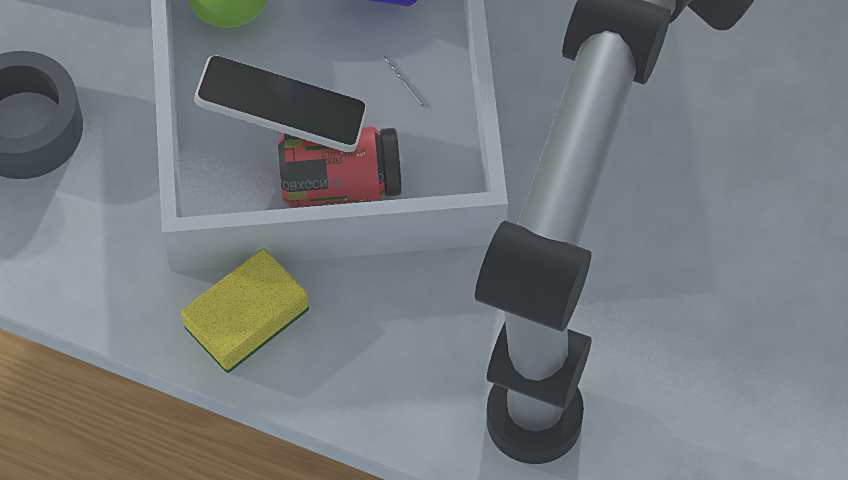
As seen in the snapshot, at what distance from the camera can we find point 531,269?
1802 millimetres

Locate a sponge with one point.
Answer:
(245, 310)

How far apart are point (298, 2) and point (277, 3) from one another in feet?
0.065

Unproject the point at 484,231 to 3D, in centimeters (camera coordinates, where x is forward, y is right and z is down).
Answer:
(220.4, 5.3, -0.8)

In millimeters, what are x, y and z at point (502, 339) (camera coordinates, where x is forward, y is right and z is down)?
(2010, 63, 80)

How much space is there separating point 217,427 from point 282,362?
0.977m

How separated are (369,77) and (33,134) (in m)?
0.313

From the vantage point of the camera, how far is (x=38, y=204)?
2.249m

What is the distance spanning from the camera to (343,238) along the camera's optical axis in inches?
86.27

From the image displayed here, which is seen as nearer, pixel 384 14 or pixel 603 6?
pixel 603 6

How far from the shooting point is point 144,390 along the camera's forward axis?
3.159m

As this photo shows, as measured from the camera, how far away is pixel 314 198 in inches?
86.80

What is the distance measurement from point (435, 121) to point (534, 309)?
504 millimetres

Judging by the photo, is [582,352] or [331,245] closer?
[582,352]

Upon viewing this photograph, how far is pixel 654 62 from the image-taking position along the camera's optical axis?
1.979 metres

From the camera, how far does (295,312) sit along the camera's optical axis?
2.180m

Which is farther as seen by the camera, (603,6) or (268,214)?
(268,214)

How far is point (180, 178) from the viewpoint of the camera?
2.257 metres
